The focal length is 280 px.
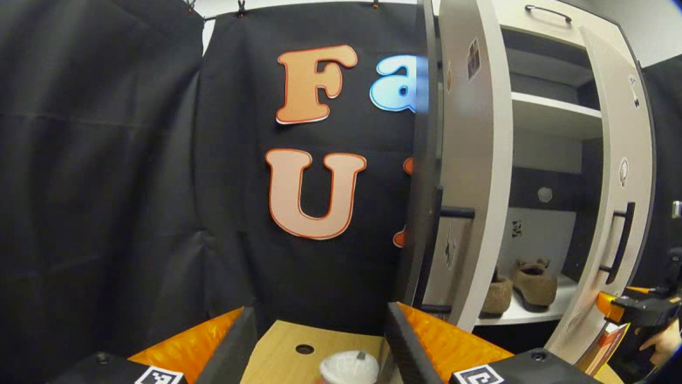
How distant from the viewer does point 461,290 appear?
20.4cm

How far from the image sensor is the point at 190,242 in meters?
0.772

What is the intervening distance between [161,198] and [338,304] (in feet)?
2.245

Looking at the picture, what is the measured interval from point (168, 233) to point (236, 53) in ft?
2.505

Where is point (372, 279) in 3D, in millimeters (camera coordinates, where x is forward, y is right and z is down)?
(849, 105, 319)

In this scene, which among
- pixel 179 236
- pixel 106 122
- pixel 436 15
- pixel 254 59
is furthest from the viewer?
pixel 254 59

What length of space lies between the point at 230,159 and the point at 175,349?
86.5 cm

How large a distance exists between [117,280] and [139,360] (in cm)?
71.3

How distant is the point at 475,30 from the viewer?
0.616ft

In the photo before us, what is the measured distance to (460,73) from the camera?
27.5 centimetres

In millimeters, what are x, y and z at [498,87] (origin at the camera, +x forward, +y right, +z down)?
(168, 117, -85)

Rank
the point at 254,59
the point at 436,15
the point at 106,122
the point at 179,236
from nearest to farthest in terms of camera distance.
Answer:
the point at 436,15
the point at 106,122
the point at 179,236
the point at 254,59

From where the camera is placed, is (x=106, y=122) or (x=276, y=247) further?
(x=276, y=247)

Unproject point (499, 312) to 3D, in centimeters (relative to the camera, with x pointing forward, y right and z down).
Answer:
(40.7, 29.4, 25.0)

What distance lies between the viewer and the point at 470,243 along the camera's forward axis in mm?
210

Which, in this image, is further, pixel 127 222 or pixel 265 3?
pixel 265 3

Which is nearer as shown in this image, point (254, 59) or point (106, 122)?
point (106, 122)

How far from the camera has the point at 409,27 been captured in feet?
2.762

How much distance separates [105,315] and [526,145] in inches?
48.60

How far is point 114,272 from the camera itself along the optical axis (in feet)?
1.705

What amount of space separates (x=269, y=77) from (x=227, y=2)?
617mm

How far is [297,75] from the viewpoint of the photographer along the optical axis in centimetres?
85.5

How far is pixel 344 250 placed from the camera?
85.0cm
